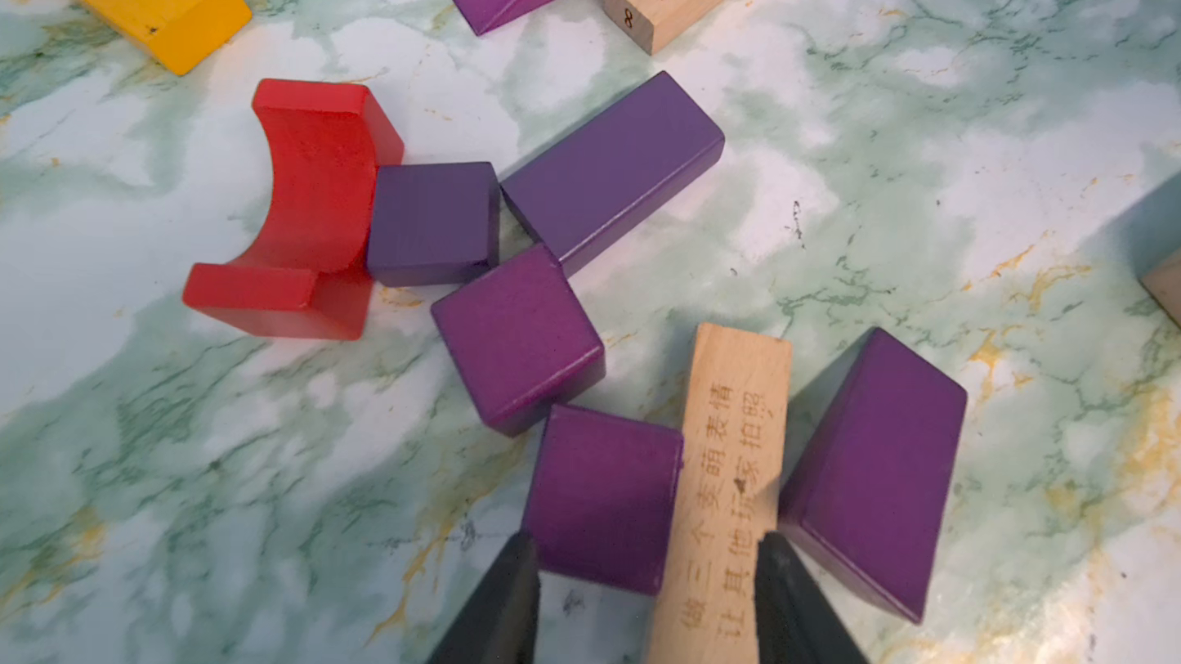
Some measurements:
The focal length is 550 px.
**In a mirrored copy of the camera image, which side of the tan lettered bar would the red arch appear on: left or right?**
right

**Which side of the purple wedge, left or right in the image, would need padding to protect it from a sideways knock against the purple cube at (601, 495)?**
left

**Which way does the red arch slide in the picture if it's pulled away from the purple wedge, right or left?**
left

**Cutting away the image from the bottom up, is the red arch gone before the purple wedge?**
no

